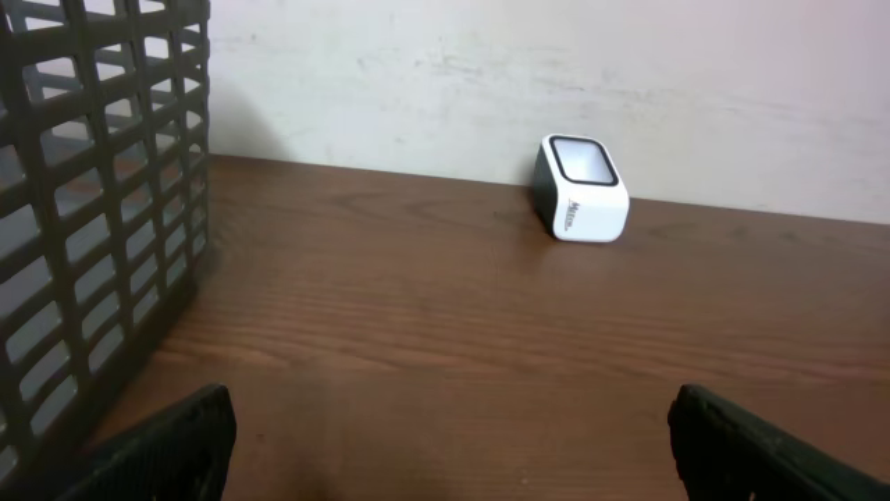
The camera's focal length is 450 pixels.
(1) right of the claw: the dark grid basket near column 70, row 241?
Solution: no
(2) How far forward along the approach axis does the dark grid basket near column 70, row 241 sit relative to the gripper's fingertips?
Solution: about 107 millimeters
